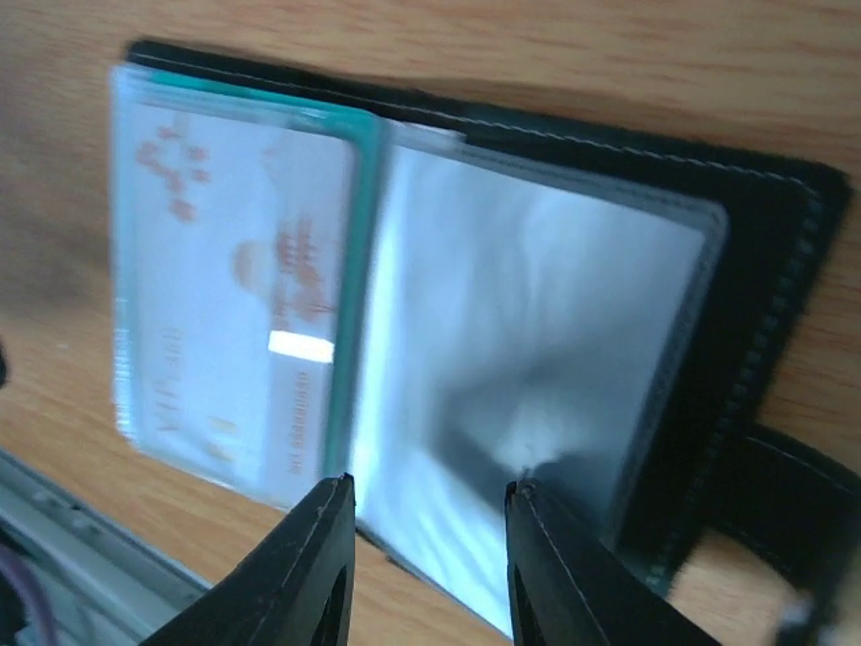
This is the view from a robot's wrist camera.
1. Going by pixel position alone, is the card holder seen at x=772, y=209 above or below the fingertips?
above
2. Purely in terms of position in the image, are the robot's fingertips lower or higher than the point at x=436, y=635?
higher
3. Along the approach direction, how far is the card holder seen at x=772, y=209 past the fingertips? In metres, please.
0.006 m
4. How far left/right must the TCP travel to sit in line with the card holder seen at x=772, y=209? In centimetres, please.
5.0 cm right
